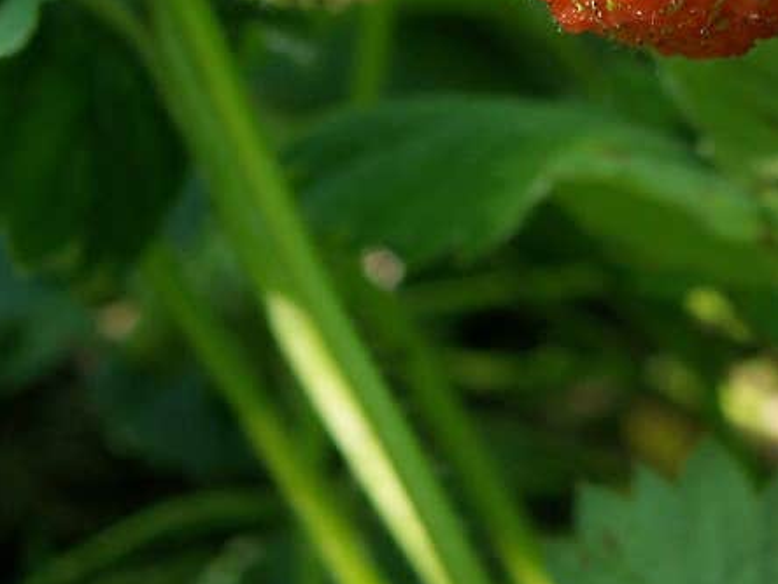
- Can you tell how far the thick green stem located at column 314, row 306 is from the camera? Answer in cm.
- 16cm
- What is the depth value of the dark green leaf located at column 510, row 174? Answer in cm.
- 17cm
